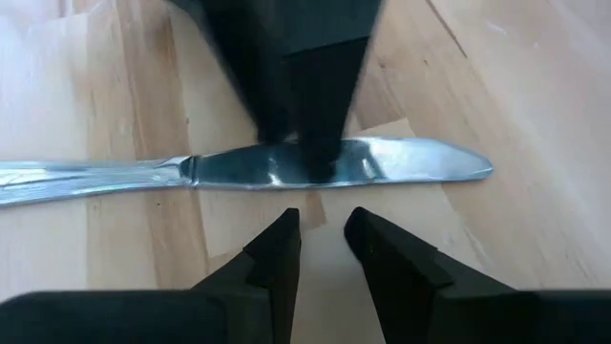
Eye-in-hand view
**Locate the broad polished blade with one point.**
column 383, row 163

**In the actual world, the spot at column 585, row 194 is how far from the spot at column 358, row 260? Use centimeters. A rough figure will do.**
8 cm

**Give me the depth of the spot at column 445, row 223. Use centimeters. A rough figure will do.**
10 cm

